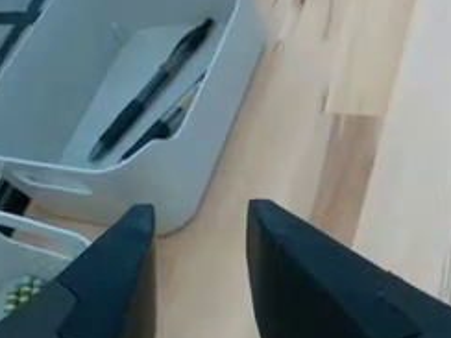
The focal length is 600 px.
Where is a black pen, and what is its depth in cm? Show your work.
Pixel: (193, 41)
Opposite edges: (90, 158), (211, 19)
Size in the image = √((211 − 90)² + (158 − 19)²) = 184 px
Physical size ≈ 14.2 cm
Distance from the camera = focal length × physical size / size in the image = 600 × 14.2 / 184 = 46.3 cm
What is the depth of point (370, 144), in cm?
34.5
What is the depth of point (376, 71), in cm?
37.7
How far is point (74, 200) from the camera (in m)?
0.36
